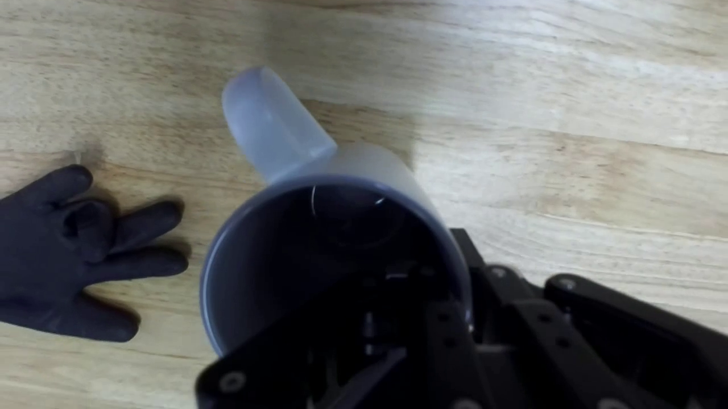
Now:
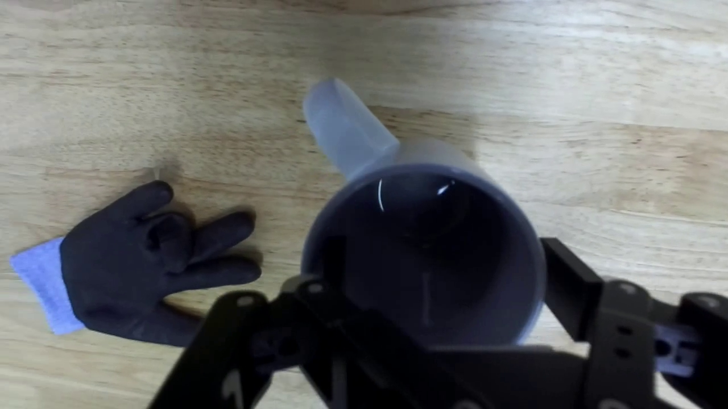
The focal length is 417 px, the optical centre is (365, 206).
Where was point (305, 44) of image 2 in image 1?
[239, 30]
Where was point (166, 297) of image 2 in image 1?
[86, 288]
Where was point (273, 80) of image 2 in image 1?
[204, 66]
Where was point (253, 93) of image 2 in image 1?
[184, 78]
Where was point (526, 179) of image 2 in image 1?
[457, 180]
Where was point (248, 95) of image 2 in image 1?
[178, 80]
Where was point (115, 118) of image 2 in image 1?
[32, 96]
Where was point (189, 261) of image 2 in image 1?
[109, 251]
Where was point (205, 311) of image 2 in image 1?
[129, 303]
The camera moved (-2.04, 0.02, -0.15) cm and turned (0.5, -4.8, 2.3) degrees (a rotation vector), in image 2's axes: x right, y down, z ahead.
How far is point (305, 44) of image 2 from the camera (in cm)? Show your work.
Match in image 1: (239, 30)
Lens distortion: small
Without the rotation = (239, 30) rotated by (-0.5, 4.8, -2.3) degrees = (270, 42)
Shift in x = 270 - 305 = -35 px
Pixels from centre = 270 - 365 = -95 px
Depth = (focal length × move right - pixels from centre × move ahead) / shift = (417 × (-2.04) - (-95) × (-0.15)) / (-35) = (-850.68 - 14.25) / (-35) = -864.93 / (-35) = 24.7 cm
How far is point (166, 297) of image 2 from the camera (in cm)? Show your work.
Match in image 1: (86, 288)
Lens distortion: small
Without the rotation = (86, 288) rotated by (-0.5, 4.8, -2.3) degrees = (137, 298)
Shift in x = 137 - 166 = -29 px
Pixels from centre = 137 - 365 = -228 px
Depth = (focal length × move right - pixels from centre × move ahead) / shift = (417 × (-2.04) - (-228) × (-0.15)) / (-29) = (-850.68 - 34.2) / (-29) = -884.88 / (-29) = 30.5 cm
